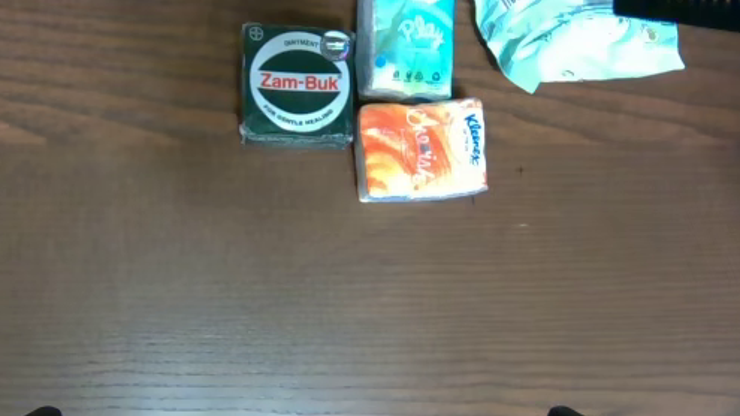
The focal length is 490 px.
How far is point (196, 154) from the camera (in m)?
0.29
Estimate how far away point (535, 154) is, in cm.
31.4
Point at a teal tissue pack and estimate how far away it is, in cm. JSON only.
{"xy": [405, 38], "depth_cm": 26.8}
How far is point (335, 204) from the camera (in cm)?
29.8
